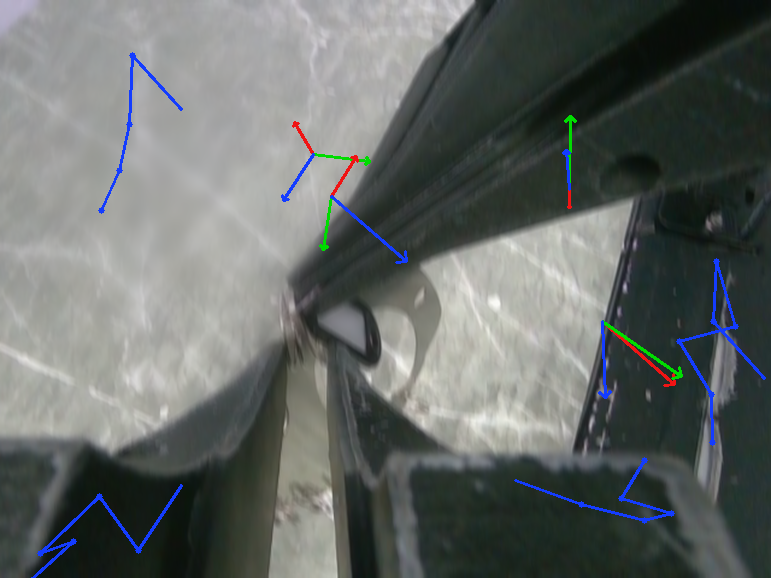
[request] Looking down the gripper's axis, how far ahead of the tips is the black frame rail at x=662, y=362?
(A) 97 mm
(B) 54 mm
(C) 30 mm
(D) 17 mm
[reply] (A) 97 mm
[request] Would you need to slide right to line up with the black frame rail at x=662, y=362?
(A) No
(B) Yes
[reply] (B) Yes
